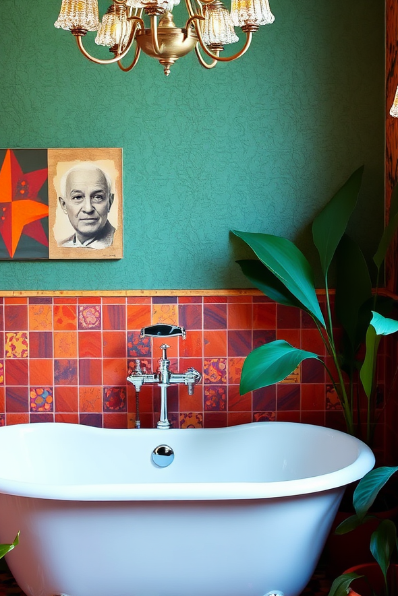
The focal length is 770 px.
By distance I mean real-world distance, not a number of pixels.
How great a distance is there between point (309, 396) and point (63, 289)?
3.71 ft

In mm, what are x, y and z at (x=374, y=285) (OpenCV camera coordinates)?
(747, -55, 3335)

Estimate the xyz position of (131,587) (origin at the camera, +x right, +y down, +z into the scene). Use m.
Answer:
(-0.22, 0.92, 2.54)

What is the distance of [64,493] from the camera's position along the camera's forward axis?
2369mm

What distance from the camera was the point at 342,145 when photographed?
3231mm

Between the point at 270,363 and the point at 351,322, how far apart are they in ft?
1.40

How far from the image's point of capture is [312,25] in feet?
10.4

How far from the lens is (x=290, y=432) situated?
3.10 metres

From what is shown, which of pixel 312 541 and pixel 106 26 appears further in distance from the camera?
pixel 312 541

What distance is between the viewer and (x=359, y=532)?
3.04 meters

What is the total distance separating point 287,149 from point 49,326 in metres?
1.25

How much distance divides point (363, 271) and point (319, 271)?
0.28 m

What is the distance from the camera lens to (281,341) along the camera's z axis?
9.81 feet

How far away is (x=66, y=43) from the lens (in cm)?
310

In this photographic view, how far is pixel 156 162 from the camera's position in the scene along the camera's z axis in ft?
10.5

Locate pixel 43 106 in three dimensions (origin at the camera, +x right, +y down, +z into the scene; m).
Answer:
(-0.65, -0.80, 3.14)

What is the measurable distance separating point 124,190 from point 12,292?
0.64 m

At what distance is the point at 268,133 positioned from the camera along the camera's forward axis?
3204mm

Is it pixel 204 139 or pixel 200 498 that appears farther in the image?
pixel 204 139

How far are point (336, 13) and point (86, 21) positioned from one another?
1634 mm

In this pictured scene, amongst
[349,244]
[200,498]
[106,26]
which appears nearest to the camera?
[106,26]

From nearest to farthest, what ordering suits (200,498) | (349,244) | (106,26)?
(106,26)
(200,498)
(349,244)

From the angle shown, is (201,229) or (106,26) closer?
(106,26)
